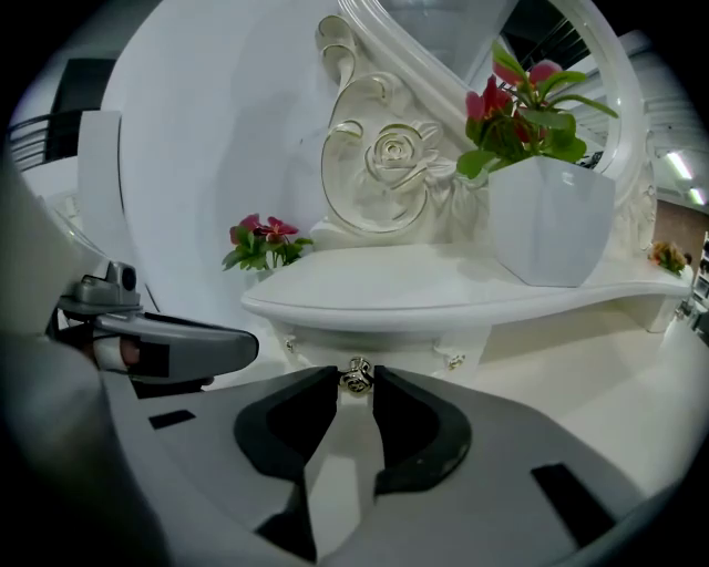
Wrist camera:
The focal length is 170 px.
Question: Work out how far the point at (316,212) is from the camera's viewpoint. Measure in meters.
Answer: About 0.221 meters

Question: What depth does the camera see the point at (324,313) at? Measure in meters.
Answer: About 0.083 meters

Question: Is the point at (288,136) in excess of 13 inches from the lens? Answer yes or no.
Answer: No

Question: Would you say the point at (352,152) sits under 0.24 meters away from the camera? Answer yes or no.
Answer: Yes

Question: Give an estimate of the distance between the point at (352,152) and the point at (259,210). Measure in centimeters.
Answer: About 17.8 centimeters

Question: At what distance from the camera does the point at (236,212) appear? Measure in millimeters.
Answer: About 248 millimeters

